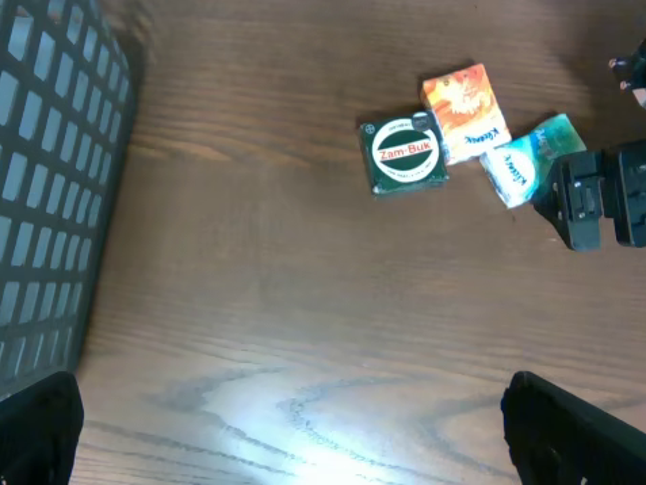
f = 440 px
forward reach from the gripper tips to the orange packet at (461, 100): 32 centimetres.
gap fingertips the teal packet at (518, 164): 34 centimetres.
the orange packet at (461, 100) left/right of gripper: Right.
